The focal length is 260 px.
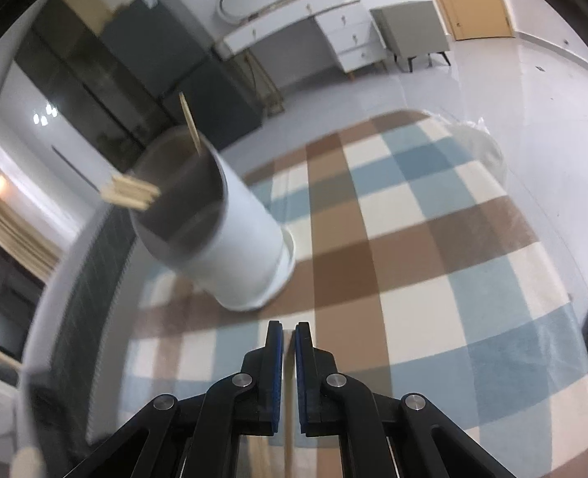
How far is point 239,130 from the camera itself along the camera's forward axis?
170.5 cm

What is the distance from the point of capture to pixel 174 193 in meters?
0.224

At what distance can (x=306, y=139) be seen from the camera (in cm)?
125.4

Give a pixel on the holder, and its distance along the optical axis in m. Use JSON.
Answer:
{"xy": [224, 232], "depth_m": 0.198}

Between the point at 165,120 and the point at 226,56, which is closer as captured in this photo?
the point at 226,56

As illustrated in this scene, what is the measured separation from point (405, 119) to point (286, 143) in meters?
1.060

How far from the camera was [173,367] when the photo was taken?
27.5 centimetres

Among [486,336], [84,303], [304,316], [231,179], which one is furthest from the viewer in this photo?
[84,303]

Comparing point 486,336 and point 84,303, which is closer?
point 486,336

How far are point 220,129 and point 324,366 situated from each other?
1.873m

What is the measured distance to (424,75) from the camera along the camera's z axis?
118.1cm

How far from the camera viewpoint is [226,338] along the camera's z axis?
0.866ft

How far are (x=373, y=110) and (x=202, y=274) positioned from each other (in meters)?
1.254

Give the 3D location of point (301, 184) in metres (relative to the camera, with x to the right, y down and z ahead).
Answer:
(0.011, -0.081, 0.370)

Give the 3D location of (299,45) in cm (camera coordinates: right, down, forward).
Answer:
(5.2, -160.8, 166.4)

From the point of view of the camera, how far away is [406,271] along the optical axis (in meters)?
0.211

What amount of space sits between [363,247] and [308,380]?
189 mm

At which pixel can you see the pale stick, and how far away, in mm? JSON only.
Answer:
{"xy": [289, 464], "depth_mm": 148}

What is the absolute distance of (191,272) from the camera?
0.209 m
